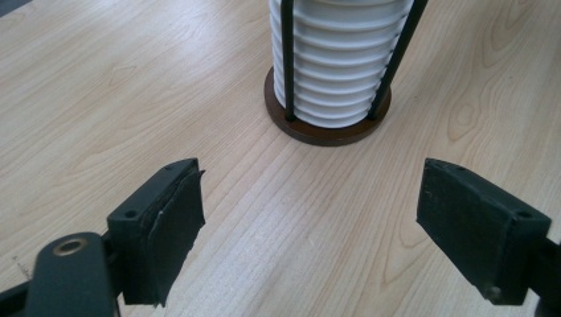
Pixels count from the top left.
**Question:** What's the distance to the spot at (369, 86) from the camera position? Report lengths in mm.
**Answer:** About 191 millimeters.

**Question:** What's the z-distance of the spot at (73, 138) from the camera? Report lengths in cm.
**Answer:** About 24.0 centimeters.

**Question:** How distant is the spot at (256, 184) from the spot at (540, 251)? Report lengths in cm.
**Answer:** About 17.0 centimeters.

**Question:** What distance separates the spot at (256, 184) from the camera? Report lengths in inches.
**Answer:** About 8.5 inches.

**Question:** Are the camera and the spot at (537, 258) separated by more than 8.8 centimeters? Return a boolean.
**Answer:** False

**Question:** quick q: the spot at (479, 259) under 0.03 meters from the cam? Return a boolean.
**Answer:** False

